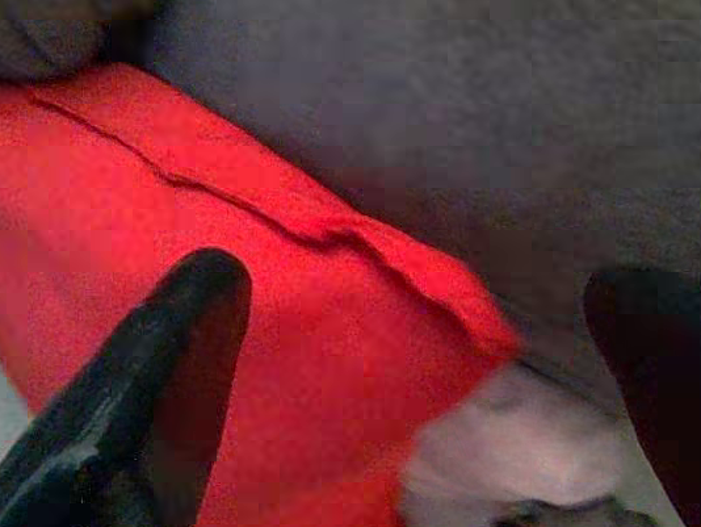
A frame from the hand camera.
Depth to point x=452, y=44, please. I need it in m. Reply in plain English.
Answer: 0.133 m from the camera.
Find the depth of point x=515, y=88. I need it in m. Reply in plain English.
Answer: It's about 0.125 m away.
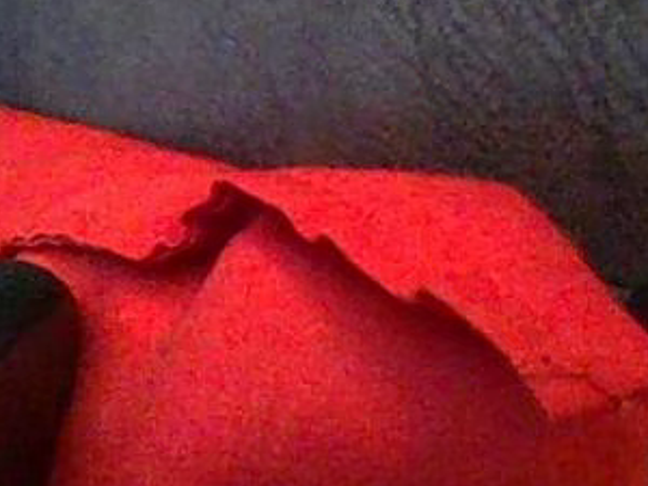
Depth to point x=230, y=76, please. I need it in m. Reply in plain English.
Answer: 0.132 m from the camera.
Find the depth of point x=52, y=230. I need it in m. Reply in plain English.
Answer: It's about 0.112 m away.
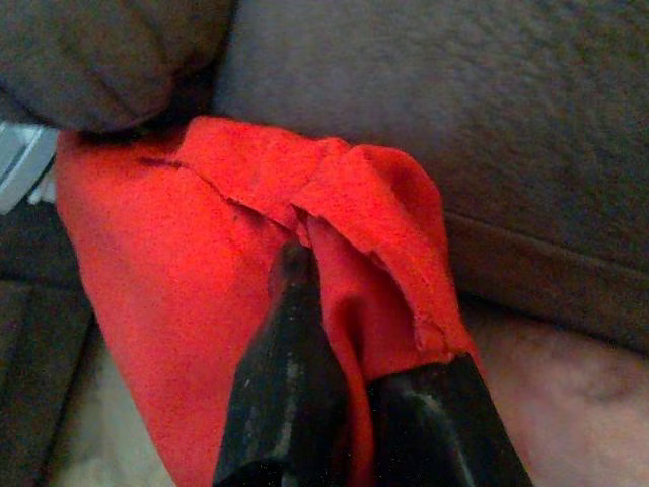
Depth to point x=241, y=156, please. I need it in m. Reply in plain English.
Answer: 0.139 m from the camera.
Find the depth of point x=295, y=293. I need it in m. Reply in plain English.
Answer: It's about 0.068 m away.
